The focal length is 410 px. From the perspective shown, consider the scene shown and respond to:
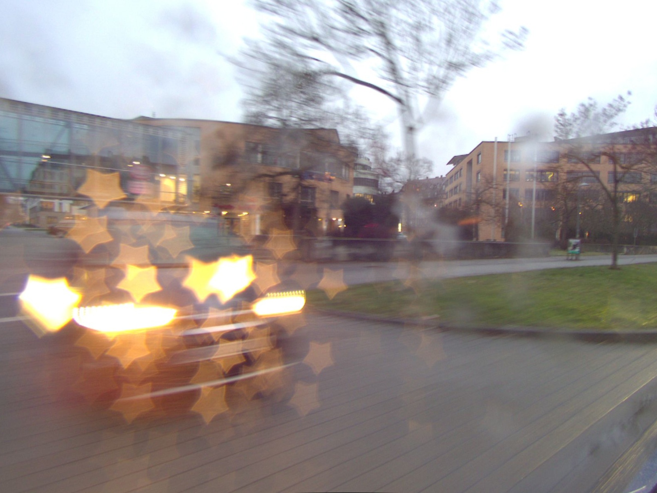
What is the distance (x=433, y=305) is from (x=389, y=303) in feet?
2.54

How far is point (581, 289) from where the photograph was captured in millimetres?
10165

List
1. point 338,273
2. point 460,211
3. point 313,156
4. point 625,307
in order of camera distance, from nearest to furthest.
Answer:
point 625,307, point 338,273, point 313,156, point 460,211

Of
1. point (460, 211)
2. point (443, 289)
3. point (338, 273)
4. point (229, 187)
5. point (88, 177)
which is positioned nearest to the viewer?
point (443, 289)

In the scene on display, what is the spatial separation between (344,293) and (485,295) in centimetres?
300

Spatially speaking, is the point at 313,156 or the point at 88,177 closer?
the point at 88,177

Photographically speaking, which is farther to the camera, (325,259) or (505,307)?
(325,259)

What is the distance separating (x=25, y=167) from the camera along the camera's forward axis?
37.6 meters

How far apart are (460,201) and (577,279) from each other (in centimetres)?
1816

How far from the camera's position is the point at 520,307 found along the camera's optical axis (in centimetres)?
698

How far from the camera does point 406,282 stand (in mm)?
9735

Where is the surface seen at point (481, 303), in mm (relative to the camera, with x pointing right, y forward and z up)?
(2714, 7073, -973)

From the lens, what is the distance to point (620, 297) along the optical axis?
918cm

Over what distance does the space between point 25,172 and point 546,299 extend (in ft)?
143

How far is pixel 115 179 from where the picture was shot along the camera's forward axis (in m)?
14.8

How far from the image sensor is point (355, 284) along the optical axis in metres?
8.89

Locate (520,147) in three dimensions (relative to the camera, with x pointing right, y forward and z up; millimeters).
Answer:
(36294, 75062, 17928)

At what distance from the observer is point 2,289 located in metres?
7.76

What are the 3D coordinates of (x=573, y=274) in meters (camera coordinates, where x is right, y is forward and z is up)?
(8.38, 13.59, -0.92)

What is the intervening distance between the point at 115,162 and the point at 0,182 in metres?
30.3

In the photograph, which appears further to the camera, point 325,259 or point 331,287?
point 325,259

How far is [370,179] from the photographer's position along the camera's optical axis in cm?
2030

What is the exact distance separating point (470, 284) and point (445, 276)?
4.50ft
